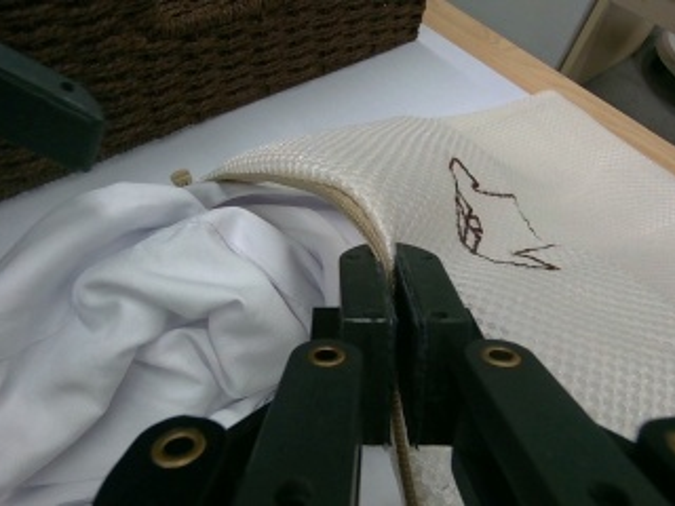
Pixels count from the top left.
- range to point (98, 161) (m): 0.275
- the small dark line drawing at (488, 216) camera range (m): 0.261
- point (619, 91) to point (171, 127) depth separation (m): 1.171
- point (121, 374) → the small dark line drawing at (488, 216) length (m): 0.208
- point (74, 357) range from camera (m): 0.124
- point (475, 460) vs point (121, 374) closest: point (475, 460)
